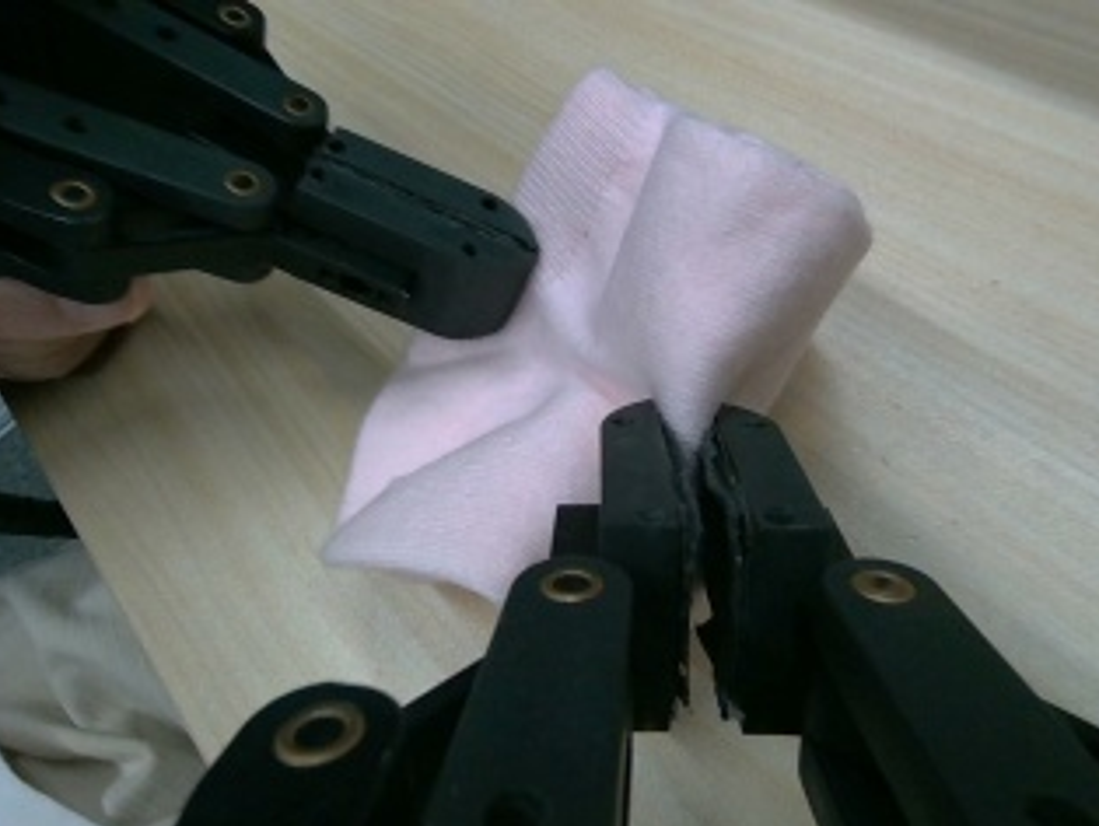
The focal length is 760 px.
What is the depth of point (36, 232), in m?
0.102
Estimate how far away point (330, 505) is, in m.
0.157
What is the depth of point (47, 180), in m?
0.103
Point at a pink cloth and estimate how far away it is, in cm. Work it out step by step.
Pixel: (705, 236)
Opposite edges: (455, 584), (744, 137)
Span in the image = sqrt((744 - 455)^2 + (584 - 137)^2) = 532 px
Physical span: about 6.5 cm
Distance from the camera = focal length * physical span / span in the image = 760 * 6.5 / 532 = 9.3 cm
